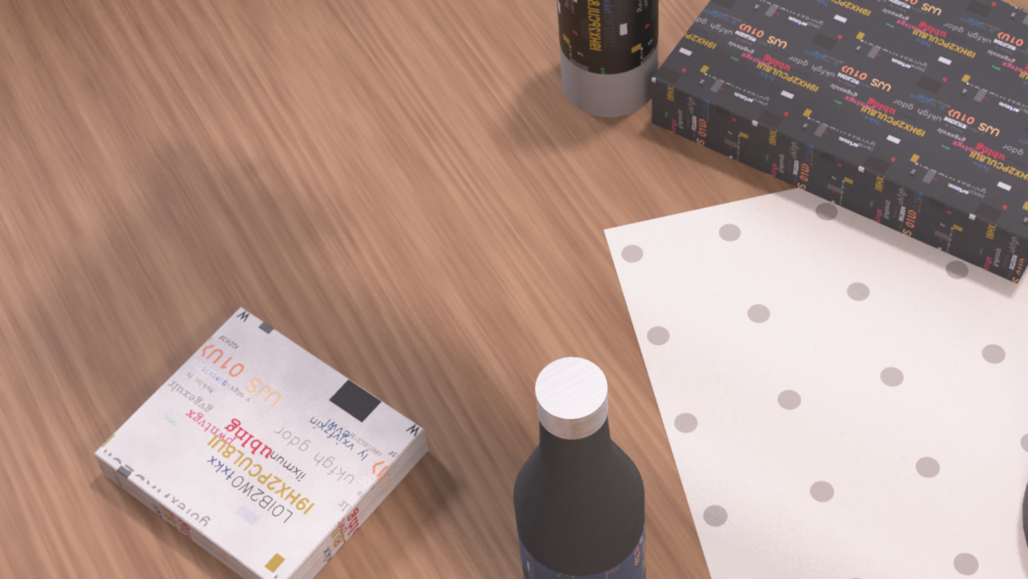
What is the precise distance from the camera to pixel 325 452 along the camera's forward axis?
102.2cm

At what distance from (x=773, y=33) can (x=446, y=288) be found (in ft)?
0.820

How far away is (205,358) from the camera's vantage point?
106.0 centimetres

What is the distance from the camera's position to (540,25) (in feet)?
3.995

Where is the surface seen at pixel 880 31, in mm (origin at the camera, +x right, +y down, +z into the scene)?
(219, -154, 1138)

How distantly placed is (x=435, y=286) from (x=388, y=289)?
0.027 m

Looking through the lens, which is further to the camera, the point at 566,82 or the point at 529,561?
the point at 566,82

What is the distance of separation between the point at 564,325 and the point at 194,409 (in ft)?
0.700

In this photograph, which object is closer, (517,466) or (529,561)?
(529,561)

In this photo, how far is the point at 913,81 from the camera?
3.658 ft

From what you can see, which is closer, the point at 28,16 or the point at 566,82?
the point at 566,82

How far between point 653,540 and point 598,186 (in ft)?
0.777

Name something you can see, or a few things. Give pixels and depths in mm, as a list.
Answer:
- box [262,452]: 1024 mm

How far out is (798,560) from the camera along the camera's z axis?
3.262ft

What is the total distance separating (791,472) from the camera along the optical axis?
102.4 centimetres

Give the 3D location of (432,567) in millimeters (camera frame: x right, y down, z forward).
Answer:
(-43, 147, 1007)

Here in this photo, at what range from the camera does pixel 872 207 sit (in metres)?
1.104

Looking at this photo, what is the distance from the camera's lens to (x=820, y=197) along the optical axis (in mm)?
1124
